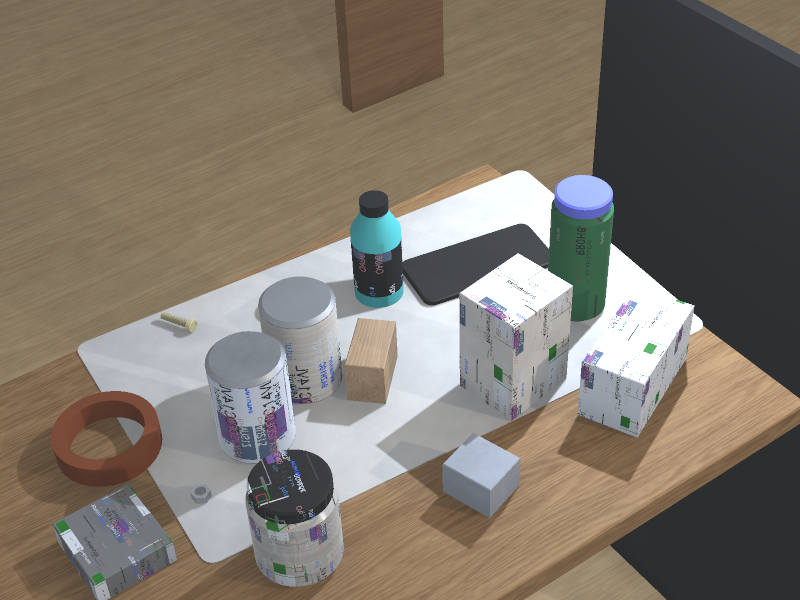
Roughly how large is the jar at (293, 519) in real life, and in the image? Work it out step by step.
Actual size ≈ 11.7 cm
Edges: (285, 450), (302, 585)
Size in the image = √((302 − 285)² + (585 − 450)²) = 136 px
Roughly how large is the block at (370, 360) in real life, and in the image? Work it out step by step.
Actual size ≈ 8.2 cm
Edges: (366, 401), (375, 320)
Size in the image = √((375 − 366)² + (401 − 320)²) = 81 px
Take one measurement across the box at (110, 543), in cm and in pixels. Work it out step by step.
Actual size ≈ 7.8 cm
Edges: (74, 564), (154, 519)
Size in the image = √((154 − 74)² + (564 − 519)²) = 92 px
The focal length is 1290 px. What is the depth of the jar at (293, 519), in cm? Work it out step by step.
Depth = focal length × actual size / size in the image = 1290 × 11.7 / 136 = 111.0 cm
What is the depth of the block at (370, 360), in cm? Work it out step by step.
Depth = focal length × actual size / size in the image = 1290 × 8.2 / 81 = 130.6 cm
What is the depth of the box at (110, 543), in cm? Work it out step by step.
Depth = focal length × actual size / size in the image = 1290 × 7.8 / 92 = 109.4 cm
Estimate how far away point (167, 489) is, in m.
1.208
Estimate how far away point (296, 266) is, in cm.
144.3
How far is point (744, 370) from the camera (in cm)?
129.9
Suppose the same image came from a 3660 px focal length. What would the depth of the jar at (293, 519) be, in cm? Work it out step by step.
Depth = focal length × actual size / size in the image = 3660 × 11.7 / 136 = 314.9 cm
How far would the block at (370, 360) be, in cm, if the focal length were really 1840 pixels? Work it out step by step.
Depth = focal length × actual size / size in the image = 1840 × 8.2 / 81 = 186.3 cm
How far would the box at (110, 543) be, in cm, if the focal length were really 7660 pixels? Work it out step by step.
Depth = focal length × actual size / size in the image = 7660 × 7.8 / 92 = 649.4 cm
